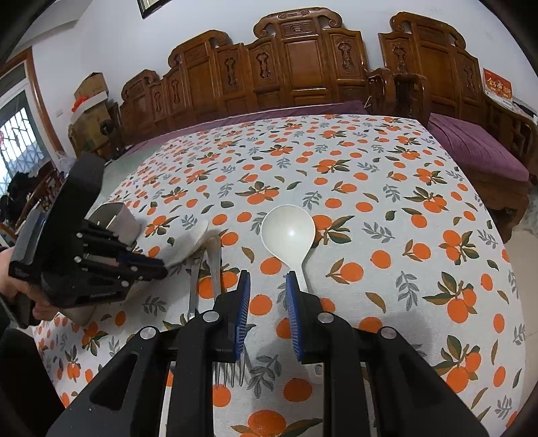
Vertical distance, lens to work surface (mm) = 169
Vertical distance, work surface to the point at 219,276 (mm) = 0
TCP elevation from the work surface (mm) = 54
